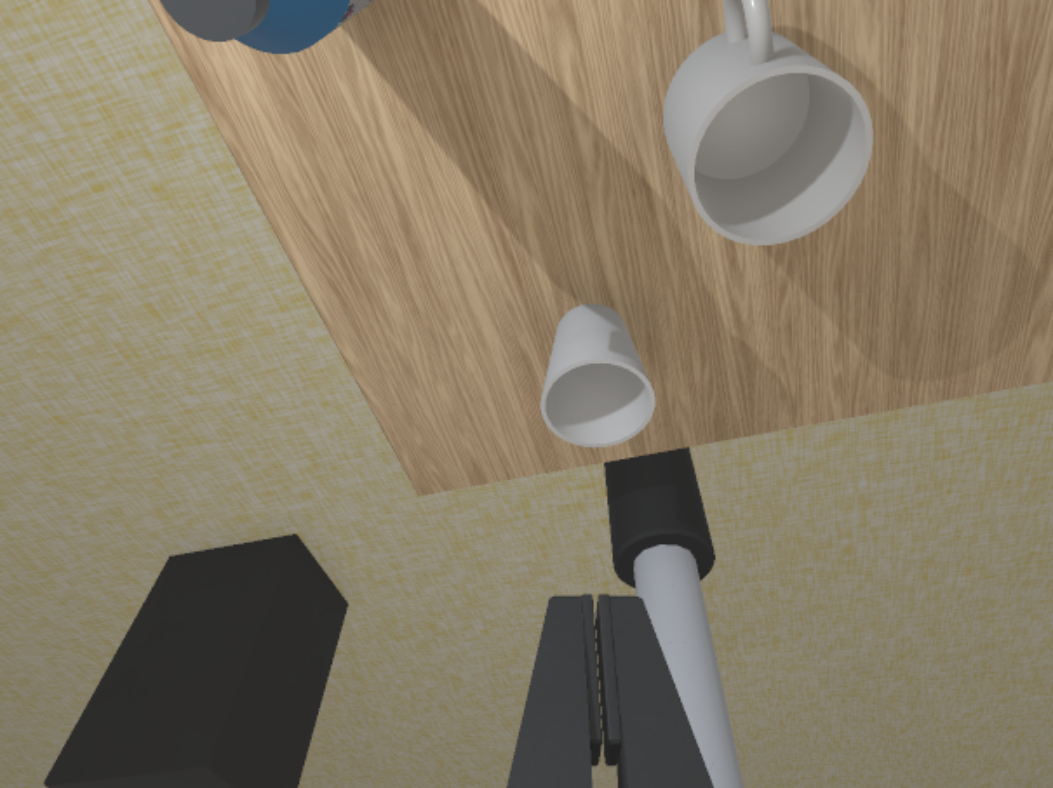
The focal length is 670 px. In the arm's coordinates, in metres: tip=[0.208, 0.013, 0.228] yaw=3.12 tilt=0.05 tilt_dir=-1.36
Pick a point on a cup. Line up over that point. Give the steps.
Cup: at (596, 388)
Going straight down, the gripper lands at: (564, 108)
Offset right in the picture: about 0.026 m
Offset up in the picture: about -0.175 m
Picture right, in the arm's axes = (cos(yaw), sin(yaw)) = (cos(3.12), sin(3.12)) = (-1.000, 0.022)
Picture up, in the arm's axes = (-sin(yaw), cos(yaw)) = (-0.022, -1.000)
Move = offset right * picture right + offset up * picture up = 0.026 * (-1.000, 0.022) + (-0.175) * (-0.022, -1.000) = (-0.022, 0.176) m
Target = tip + move = (0.208, 0.013) + (-0.022, 0.176) = (0.186, 0.189) m
Length of the move = sqrt((-0.022)^2 + 0.176^2) = 0.177 m
Lined up already (within 0.02 m)? 0.177 >= 0.02, so no
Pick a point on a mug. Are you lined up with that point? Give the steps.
Mug: at (766, 131)
Going straight down, the gripper lands at: (564, 108)
Offset right in the picture: about 0.115 m
Offset up in the picture: about -0.011 m
Picture right, in the arm's axes = (cos(yaw), sin(yaw)) = (cos(3.12), sin(3.12)) = (-1.000, 0.022)
Picture up, in the arm's axes = (-sin(yaw), cos(yaw)) = (-0.022, -1.000)
Move = offset right * picture right + offset up * picture up = 0.115 * (-1.000, 0.022) + (-0.011) * (-0.022, -1.000) = (-0.115, 0.014) m
Target = tip + move = (0.208, 0.013) + (-0.115, 0.014) = (0.093, 0.027) m
Length of the move = sqrt((-0.115)^2 + 0.014^2) = 0.116 m
Lined up (within 0.02 m)? 0.116 >= 0.02, so no
